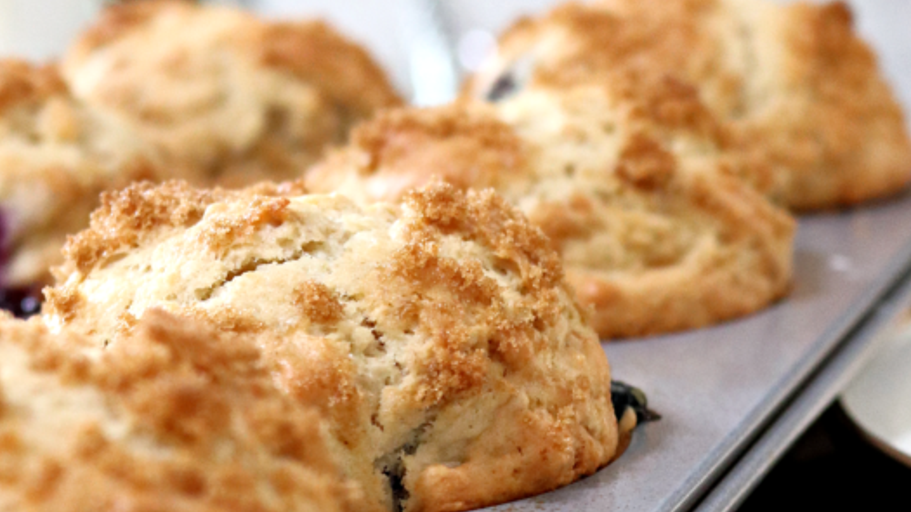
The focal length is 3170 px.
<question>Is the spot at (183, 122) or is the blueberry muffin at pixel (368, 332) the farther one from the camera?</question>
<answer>spot at (183, 122)</answer>
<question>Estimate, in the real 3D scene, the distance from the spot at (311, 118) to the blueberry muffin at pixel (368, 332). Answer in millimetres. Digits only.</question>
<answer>119</answer>
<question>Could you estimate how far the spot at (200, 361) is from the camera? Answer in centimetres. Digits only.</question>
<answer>40.1</answer>
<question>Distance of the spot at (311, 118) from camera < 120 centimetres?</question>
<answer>Yes.</answer>
